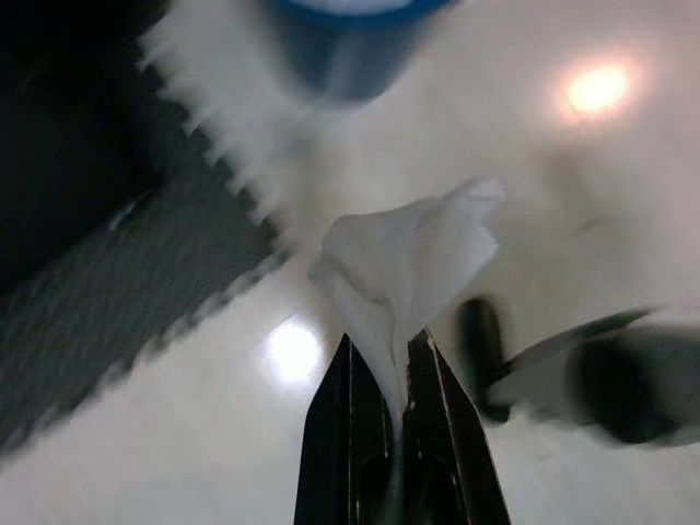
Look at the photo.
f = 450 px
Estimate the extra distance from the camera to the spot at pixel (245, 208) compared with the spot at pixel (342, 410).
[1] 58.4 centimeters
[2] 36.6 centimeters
1
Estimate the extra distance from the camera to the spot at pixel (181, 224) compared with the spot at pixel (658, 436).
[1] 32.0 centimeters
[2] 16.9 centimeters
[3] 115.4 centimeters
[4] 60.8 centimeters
1
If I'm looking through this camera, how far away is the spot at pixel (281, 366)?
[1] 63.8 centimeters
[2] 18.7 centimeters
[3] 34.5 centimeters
1
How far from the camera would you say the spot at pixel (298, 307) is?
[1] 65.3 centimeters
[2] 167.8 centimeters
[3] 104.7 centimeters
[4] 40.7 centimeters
1
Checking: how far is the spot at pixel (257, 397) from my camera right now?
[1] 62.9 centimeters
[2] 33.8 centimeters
1
